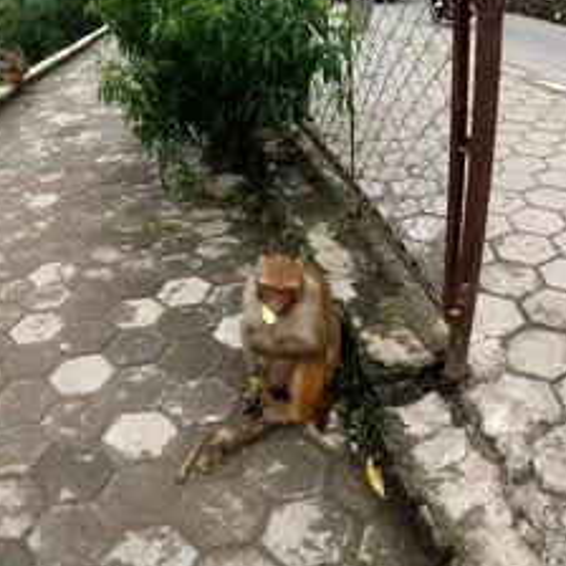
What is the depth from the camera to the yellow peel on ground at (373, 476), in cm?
277.1
